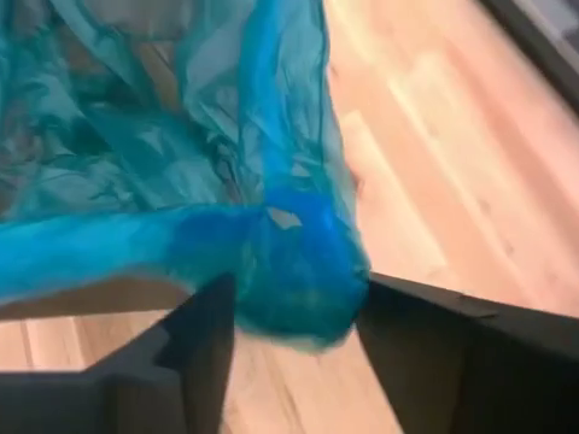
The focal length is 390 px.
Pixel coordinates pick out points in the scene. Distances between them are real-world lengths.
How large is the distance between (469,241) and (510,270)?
0.041 meters

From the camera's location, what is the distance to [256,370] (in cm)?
34.5

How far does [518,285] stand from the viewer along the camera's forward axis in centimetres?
35.9

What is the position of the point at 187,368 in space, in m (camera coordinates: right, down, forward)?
(-0.017, 0.026, 0.064)

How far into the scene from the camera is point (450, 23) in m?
0.455

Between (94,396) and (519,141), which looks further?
(519,141)

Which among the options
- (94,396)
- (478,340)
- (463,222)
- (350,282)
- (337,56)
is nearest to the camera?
(94,396)

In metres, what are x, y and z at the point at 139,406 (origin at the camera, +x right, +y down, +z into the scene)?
(-0.019, 0.024, 0.047)

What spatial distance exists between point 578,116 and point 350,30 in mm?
249

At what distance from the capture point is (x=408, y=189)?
0.393m

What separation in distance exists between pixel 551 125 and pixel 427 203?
0.488 ft

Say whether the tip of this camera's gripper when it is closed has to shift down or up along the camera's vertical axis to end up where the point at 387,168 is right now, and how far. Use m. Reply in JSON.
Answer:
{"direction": "up", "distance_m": 0.068}

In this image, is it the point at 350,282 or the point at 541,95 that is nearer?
the point at 350,282

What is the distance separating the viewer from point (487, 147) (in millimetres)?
404

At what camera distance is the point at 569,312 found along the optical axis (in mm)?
350

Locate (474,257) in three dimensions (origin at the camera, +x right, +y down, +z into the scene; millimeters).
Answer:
(166, 37, 369)

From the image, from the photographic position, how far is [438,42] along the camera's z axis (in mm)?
448

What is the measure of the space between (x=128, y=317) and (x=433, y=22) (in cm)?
46.0

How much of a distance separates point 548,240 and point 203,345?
1.271ft

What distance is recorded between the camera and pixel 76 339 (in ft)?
1.182

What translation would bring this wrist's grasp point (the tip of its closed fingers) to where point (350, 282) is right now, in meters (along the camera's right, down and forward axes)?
(0.013, -0.004, -0.017)

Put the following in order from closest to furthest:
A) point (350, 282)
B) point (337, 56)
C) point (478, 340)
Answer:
1. point (478, 340)
2. point (350, 282)
3. point (337, 56)

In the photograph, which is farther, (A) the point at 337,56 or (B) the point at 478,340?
(A) the point at 337,56

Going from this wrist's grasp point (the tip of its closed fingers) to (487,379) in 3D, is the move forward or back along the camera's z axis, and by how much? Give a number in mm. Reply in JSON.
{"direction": "back", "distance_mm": 52}

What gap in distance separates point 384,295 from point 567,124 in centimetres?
41.9

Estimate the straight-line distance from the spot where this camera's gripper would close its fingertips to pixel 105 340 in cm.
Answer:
32.2

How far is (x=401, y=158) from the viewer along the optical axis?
40.4 cm
